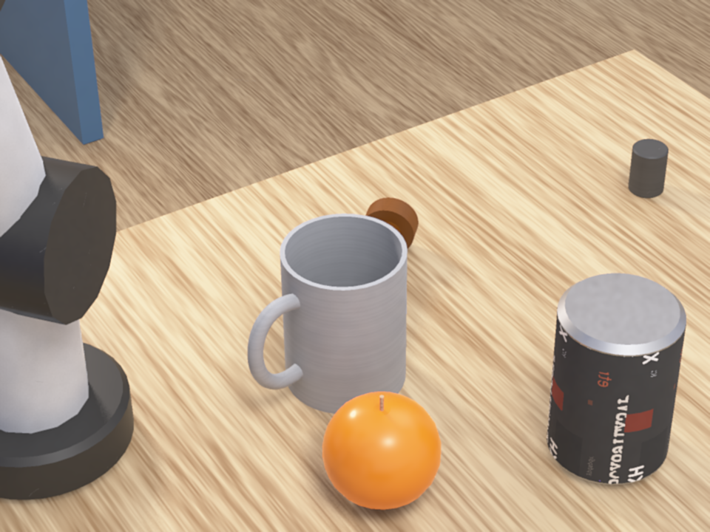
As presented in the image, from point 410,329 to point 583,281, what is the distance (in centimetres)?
17.3

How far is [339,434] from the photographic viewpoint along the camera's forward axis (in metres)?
0.95

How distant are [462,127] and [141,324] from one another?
334 millimetres

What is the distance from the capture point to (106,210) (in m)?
0.94

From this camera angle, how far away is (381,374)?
103.6 centimetres

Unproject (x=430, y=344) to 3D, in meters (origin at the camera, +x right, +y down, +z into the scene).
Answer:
(0.050, 0.052, 1.099)

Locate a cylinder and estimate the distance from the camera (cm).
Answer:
(648, 168), 121.3 cm

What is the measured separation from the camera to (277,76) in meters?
2.80

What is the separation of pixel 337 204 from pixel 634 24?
1812 mm

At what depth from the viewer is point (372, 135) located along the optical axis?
104.32 inches

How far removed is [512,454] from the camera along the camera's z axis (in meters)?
1.02

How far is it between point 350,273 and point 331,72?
1.77 metres

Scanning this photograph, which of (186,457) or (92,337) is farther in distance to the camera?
(92,337)

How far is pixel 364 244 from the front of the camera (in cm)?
105.5

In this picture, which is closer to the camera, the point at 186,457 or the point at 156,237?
the point at 186,457

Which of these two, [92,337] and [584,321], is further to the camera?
[92,337]

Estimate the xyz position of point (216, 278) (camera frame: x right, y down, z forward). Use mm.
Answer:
(-97, 9, 1158)

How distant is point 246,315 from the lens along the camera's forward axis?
1126 mm
